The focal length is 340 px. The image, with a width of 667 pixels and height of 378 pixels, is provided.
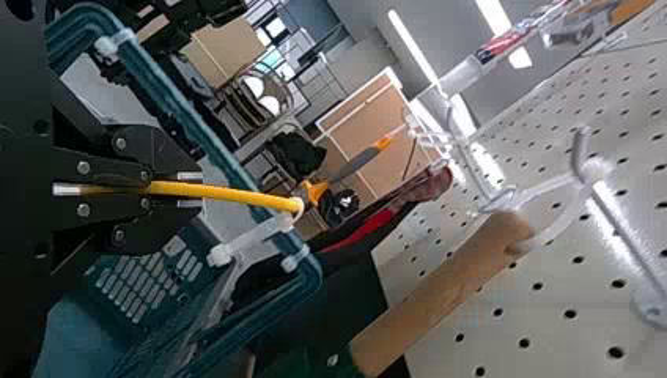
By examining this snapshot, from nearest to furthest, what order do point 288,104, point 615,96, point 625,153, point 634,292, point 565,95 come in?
point 634,292 → point 625,153 → point 615,96 → point 565,95 → point 288,104

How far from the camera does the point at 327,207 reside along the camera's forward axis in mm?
3126

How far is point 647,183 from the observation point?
22.4 centimetres

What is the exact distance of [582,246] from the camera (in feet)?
0.71

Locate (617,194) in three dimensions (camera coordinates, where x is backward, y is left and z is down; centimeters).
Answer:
(-23.3, -19.2, 0.5)

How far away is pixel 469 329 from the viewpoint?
22.1 cm

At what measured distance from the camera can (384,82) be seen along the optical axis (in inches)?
133.43

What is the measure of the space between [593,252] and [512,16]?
2.94 meters

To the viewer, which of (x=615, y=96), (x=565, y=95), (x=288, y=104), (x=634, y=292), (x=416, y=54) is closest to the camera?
(x=634, y=292)

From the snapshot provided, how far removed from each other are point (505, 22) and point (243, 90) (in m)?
2.21

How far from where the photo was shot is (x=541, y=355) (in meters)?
0.18

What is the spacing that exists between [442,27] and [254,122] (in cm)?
227.6

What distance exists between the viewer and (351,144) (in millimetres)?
3500

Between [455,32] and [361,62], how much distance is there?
109.55 inches

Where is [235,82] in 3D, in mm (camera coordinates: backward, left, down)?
(-2910, 885, -894)

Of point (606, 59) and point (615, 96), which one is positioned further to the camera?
point (606, 59)

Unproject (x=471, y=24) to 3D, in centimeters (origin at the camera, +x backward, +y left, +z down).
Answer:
(-314.9, -122.6, -151.2)

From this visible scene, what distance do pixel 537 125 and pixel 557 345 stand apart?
29.9 centimetres

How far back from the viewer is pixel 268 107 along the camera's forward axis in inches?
119.28

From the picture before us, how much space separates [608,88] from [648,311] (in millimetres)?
297

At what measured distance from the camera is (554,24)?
427 mm

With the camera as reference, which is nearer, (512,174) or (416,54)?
(512,174)

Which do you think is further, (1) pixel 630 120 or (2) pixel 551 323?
(1) pixel 630 120
